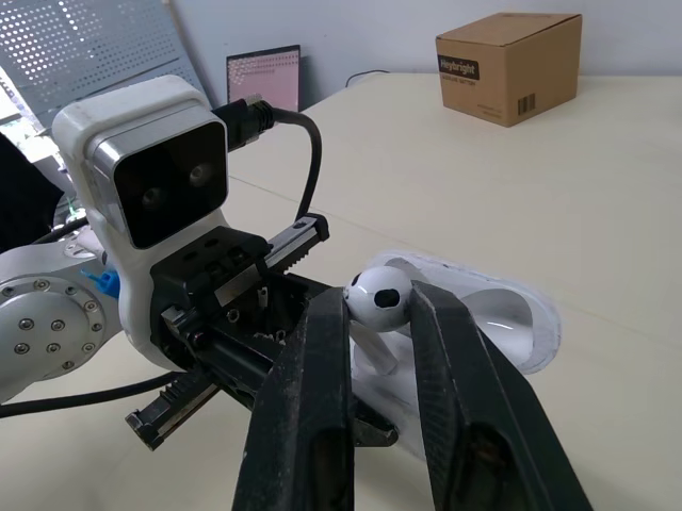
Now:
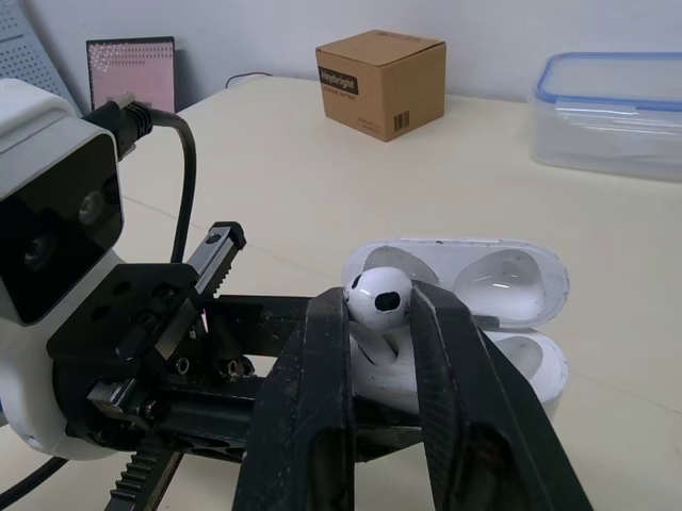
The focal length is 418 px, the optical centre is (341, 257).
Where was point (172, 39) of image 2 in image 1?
[298, 47]
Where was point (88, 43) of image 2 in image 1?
[228, 58]
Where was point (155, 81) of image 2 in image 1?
[281, 87]
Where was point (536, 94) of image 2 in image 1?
out of view
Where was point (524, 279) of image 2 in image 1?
moved
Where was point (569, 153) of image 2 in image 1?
out of view
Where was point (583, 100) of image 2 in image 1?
out of view
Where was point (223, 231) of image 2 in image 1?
moved
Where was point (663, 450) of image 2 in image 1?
out of view
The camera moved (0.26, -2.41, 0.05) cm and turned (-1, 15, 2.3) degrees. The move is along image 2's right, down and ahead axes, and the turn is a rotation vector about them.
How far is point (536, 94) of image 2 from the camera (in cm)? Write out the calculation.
Match in image 1: out of view, so can't triangulate
Estimated depth ≈ 40.6 cm
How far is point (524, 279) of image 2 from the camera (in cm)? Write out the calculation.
Match in image 1: it moved, so can't triangulate
Estimated depth ≈ 9.7 cm
